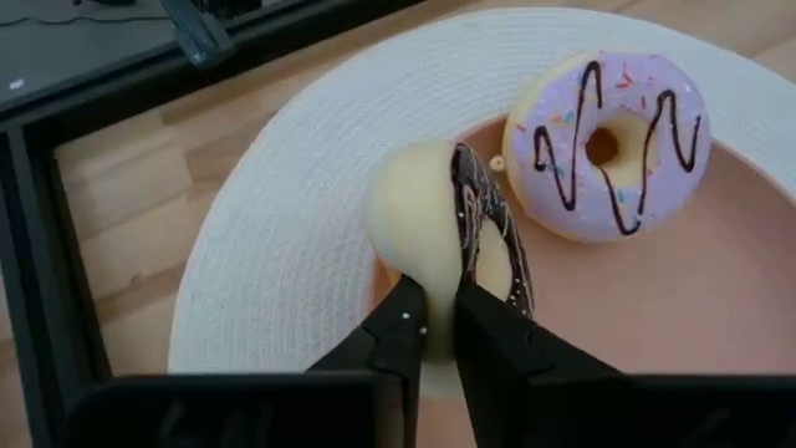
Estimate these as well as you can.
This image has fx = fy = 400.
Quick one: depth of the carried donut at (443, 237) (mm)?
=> Roughly 98 mm from the viewpoint.
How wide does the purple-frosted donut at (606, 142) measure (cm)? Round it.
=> 8 cm wide.
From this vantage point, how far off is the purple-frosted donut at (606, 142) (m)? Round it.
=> Somewhere near 0.17 m.
